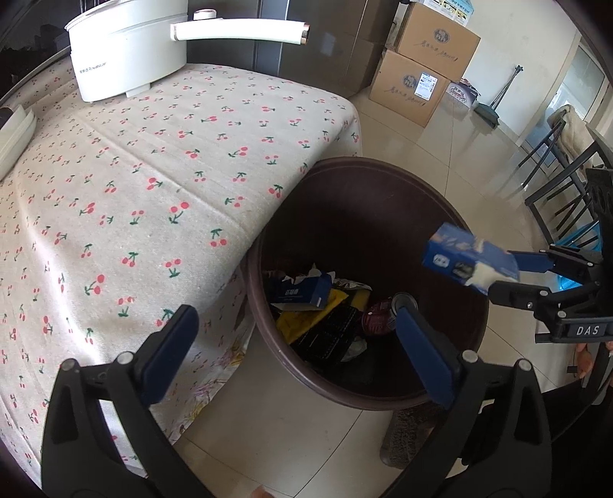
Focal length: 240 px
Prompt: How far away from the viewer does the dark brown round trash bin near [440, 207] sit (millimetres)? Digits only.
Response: 251

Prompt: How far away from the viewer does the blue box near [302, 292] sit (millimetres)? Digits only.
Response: 344

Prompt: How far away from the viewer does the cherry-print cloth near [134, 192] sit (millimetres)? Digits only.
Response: 151

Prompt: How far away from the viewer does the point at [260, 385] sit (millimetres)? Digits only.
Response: 364

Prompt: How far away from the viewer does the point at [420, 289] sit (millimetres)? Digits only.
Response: 314

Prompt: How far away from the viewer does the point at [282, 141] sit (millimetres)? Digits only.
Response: 202

